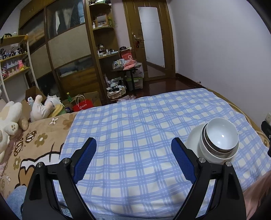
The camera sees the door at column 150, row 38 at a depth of 1722 millimetres.
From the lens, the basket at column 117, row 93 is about 1384 millimetres away.
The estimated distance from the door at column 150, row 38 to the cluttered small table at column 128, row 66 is 1101 millimetres.
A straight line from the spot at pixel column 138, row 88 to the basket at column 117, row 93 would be 552 millimetres long.
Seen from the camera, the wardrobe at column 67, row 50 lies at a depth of 1053 millimetres.
